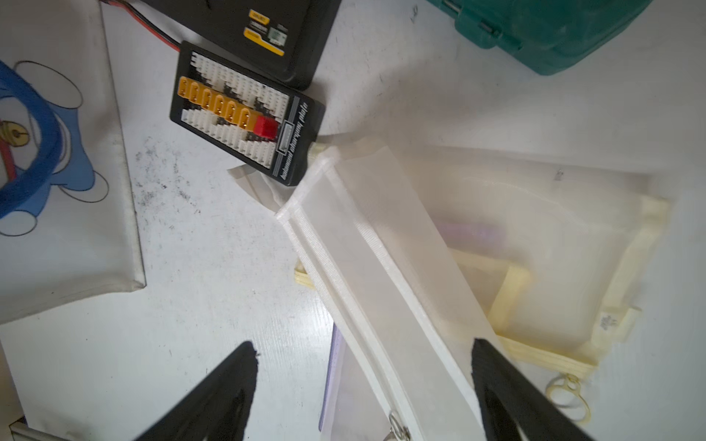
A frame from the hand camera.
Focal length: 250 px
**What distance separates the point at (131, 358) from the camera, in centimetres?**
Around 34.9 cm.

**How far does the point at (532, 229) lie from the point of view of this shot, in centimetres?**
The camera is 16.8 cm from the point at (532, 229).

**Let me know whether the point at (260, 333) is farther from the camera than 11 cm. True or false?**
True

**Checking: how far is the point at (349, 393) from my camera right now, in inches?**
Around 9.2 in.

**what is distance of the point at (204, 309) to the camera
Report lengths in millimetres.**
Maybe 283 mm.

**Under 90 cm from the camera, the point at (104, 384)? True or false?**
True

